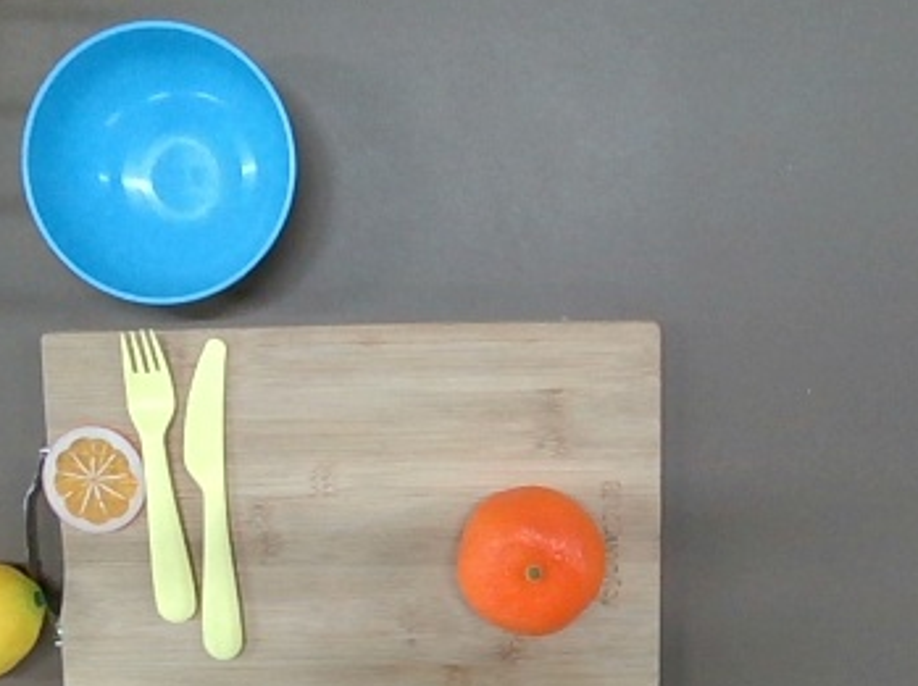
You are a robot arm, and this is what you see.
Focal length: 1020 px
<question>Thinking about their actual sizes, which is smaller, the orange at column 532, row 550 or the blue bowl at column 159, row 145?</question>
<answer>orange</answer>
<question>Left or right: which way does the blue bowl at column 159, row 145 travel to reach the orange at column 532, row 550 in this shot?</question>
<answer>right</answer>
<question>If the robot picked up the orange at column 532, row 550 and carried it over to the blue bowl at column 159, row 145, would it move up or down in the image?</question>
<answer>up</answer>
